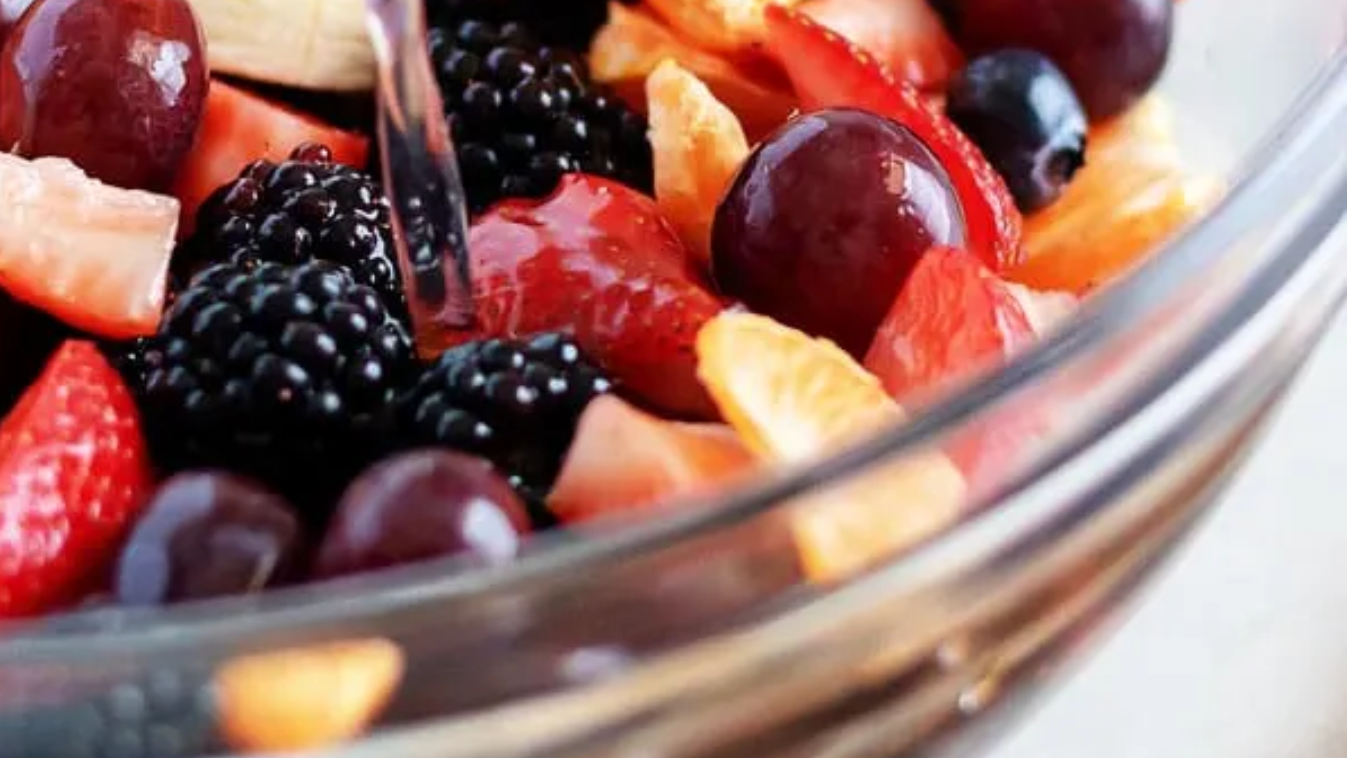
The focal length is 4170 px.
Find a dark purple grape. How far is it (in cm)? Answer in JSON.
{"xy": [833, 222], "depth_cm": 36.0}
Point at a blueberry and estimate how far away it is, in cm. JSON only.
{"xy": [1020, 122], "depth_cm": 39.8}
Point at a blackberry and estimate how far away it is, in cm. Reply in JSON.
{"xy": [276, 377], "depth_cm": 34.4}
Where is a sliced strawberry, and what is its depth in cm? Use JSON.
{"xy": [32, 224], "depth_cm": 36.6}
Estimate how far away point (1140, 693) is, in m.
0.371
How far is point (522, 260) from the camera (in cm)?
36.8
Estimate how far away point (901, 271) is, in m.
0.360
